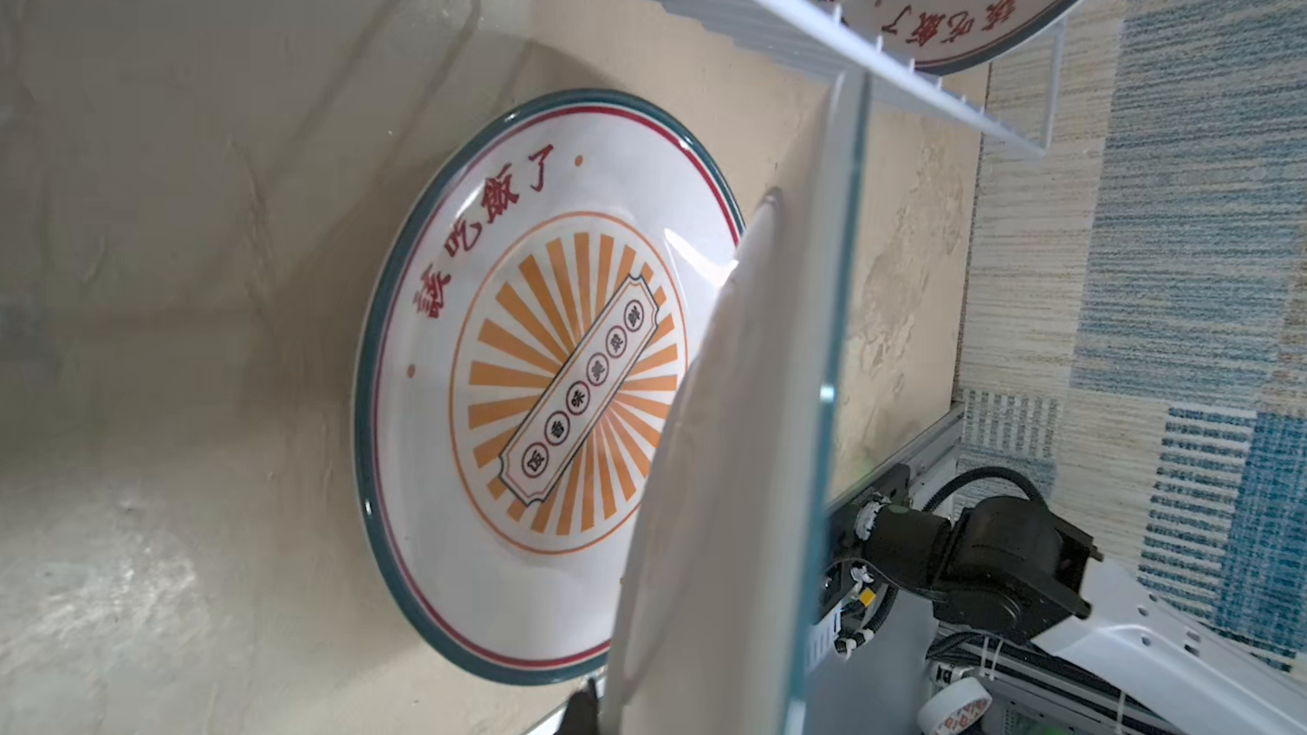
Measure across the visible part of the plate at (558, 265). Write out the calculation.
Actual size ≈ 17.4 cm
Edge pixels: (434, 645), (613, 92)
Size in the image = √((613 - 434)² + (645 - 92)²) = 581 px
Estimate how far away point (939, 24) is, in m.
0.263
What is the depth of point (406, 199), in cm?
18.1
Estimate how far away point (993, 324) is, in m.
0.682
